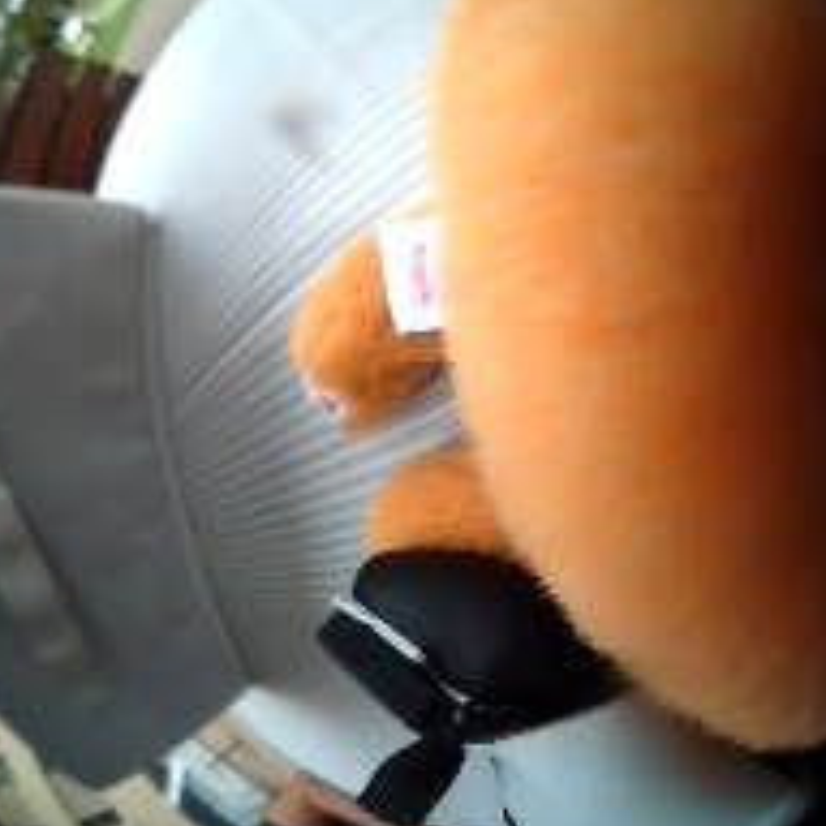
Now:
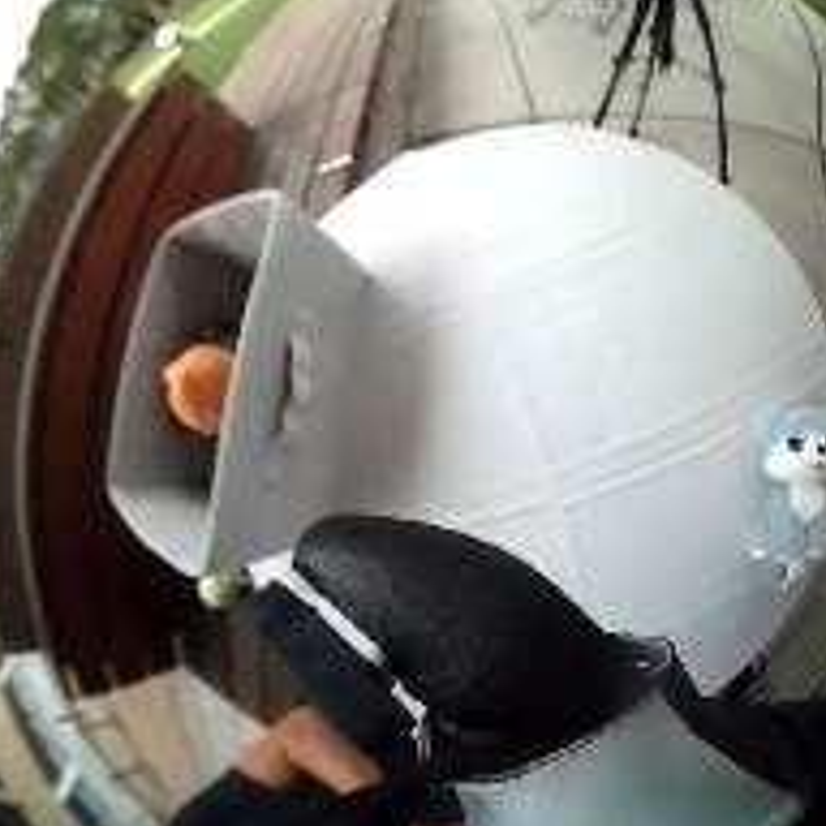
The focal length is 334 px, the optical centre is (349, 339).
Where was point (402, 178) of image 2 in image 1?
[243, 19]
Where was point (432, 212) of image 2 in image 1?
[299, 50]
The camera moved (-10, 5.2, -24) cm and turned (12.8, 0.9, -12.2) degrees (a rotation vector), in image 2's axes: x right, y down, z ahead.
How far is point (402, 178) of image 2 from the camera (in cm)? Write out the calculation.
Match in image 1: (243, 19)
Lens distortion: too large to triangulate
Depth by eye ≈ 42.6 cm
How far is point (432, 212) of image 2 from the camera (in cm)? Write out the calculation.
Match in image 1: (299, 50)
Lens distortion: too large to triangulate
Depth by eye ≈ 38.3 cm
